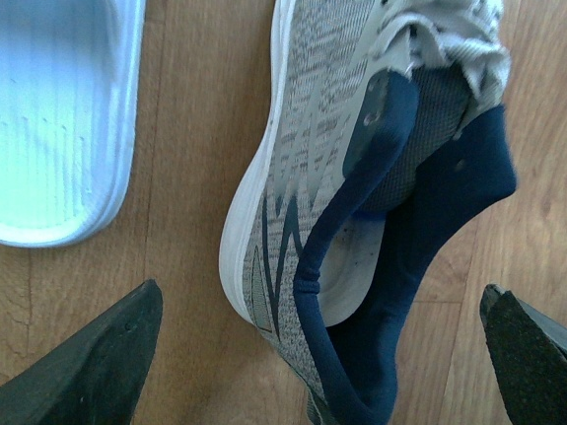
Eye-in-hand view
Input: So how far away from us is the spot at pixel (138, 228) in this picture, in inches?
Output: Looks like 8.0 inches.
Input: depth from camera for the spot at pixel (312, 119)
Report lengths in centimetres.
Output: Around 14.8 centimetres.
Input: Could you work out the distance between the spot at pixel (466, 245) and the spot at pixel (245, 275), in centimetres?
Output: Best guess: 16.5 centimetres.
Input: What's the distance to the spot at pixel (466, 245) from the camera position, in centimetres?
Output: Roughly 26.0 centimetres from the viewpoint.
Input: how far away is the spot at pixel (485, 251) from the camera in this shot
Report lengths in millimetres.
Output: Looks like 264 millimetres.
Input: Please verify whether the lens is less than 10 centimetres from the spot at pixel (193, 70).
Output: No.
